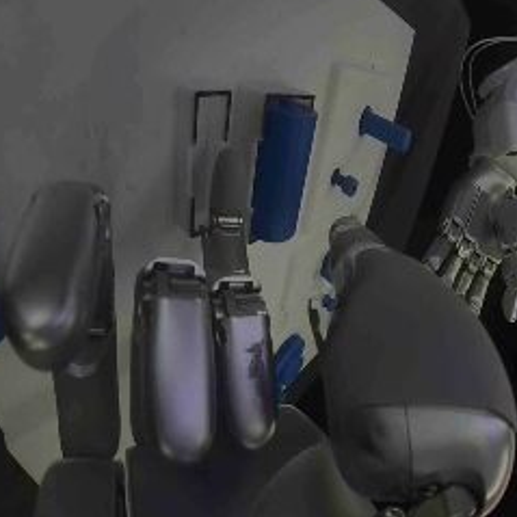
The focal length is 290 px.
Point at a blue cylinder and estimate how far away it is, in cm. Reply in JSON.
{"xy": [286, 143], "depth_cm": 14.0}
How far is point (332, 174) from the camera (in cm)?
23.5
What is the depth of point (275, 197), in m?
0.15
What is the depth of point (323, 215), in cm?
25.3
